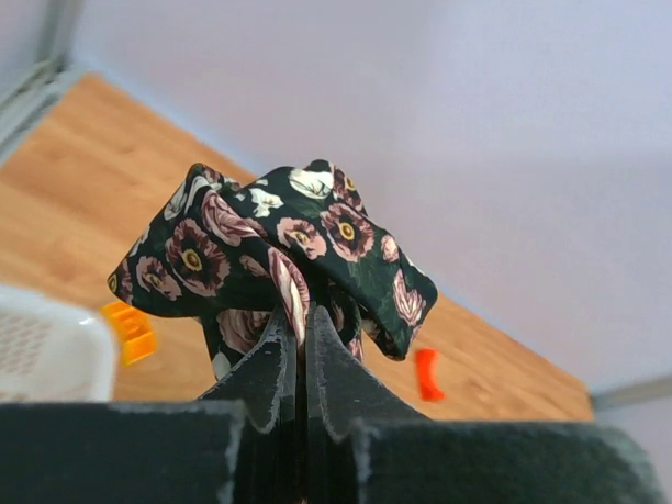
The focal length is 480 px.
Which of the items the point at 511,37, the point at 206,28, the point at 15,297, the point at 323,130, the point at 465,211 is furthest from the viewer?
the point at 465,211

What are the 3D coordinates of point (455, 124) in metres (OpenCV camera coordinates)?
(0.153, -0.164, 0.624)

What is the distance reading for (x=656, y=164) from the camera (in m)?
0.629

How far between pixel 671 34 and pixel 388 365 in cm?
51.6

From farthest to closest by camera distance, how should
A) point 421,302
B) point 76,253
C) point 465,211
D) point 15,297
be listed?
point 465,211 > point 76,253 > point 15,297 > point 421,302

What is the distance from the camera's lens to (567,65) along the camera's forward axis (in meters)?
0.550

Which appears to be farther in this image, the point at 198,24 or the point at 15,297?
the point at 198,24

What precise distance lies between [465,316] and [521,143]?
0.364 metres

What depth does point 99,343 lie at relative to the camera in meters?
0.357

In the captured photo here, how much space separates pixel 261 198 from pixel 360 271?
0.040 meters

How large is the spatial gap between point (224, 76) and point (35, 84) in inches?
9.60

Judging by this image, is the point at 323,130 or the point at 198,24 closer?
the point at 198,24

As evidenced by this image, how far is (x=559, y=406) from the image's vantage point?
93.9 centimetres

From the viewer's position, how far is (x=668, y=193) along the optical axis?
65.8cm

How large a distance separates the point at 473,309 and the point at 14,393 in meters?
0.738

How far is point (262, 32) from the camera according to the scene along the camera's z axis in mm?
564

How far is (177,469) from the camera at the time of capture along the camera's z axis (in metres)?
0.031

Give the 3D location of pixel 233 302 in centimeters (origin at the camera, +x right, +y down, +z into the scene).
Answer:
(-3.3, 1.6, 14.9)

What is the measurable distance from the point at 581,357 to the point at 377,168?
608mm

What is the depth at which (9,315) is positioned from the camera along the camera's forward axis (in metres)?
0.338

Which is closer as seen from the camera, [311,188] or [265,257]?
[265,257]

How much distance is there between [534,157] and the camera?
2.113 feet

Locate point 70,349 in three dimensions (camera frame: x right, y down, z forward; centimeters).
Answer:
(-21.4, 7.9, 36.7)
